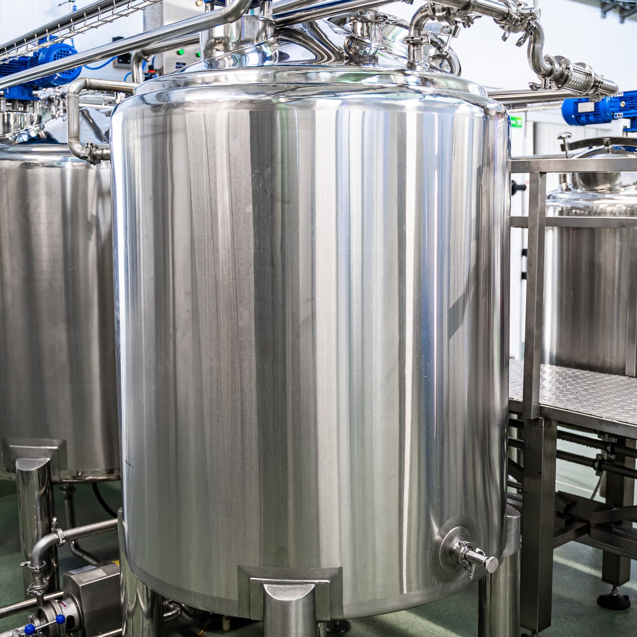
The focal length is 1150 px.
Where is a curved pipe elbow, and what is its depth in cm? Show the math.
Location: (74, 116)
Edges: (79, 158), (96, 79)
Size in pixels = √((96 - 79)² + (158 - 79)²) = 81 px
True size ≈ 30.1 cm
Distance = focal length × true size / size in pixels = 1150 × 30.1 / 81 = 427.3 cm
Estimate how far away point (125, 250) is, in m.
3.815
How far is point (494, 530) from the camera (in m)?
4.011
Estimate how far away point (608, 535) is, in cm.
494.1
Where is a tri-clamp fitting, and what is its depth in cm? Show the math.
Location: (462, 553)
Edges: (437, 538), (494, 571)
Size in pixels = √((494 - 437)² + (571 - 538)²) = 66 px
True size ≈ 21.9 cm
Distance = focal length × true size / size in pixels = 1150 × 21.9 / 66 = 381.6 cm
